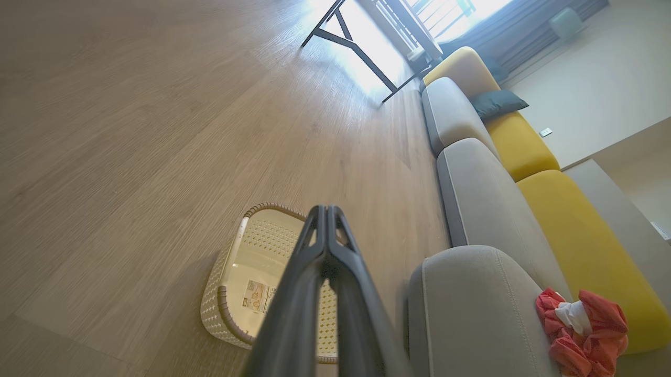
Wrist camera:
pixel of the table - 356,47
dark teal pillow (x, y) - 495,102
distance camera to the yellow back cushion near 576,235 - 1.4 m.
